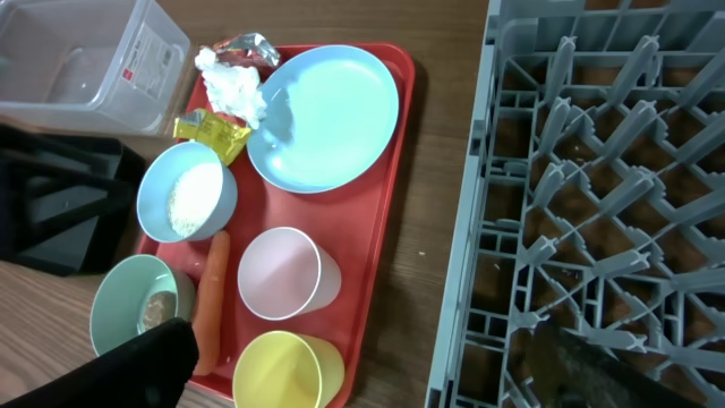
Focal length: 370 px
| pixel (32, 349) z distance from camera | 47 cm |
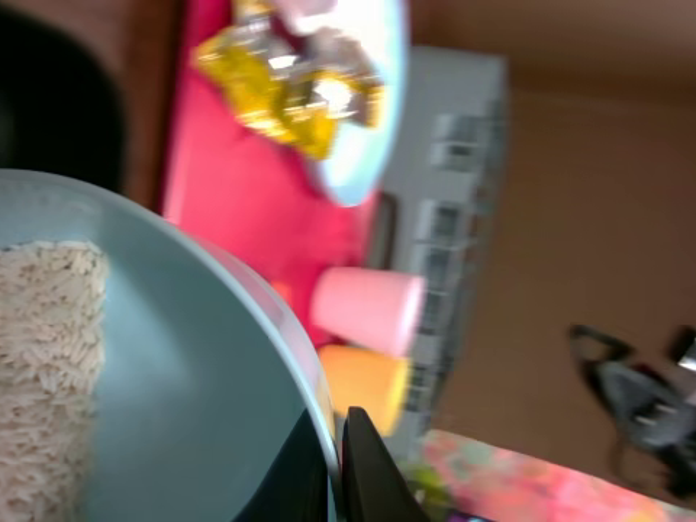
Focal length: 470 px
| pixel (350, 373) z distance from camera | 42 cm |
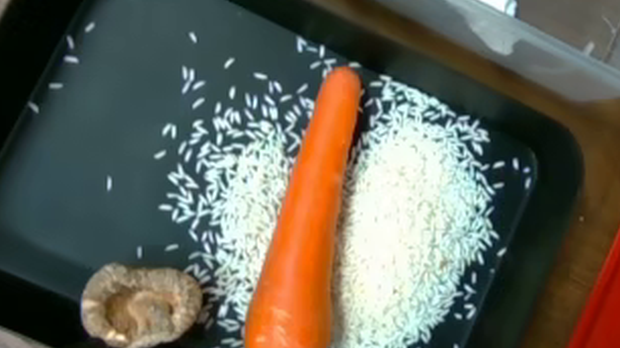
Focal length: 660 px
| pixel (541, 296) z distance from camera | 34 cm |
